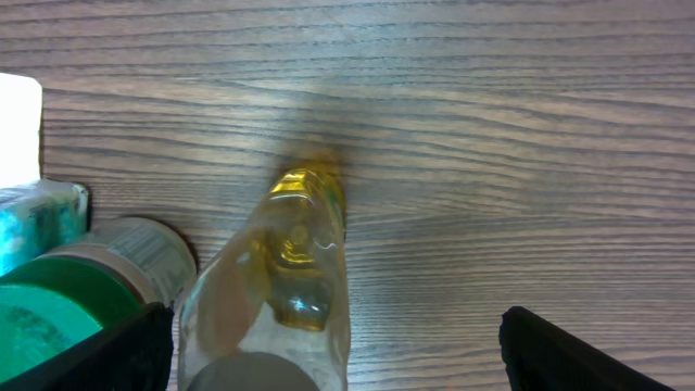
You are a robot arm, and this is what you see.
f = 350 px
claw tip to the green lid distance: 105 millimeters
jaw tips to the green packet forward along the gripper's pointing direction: 81 millimeters
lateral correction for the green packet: 148 millimeters to the left
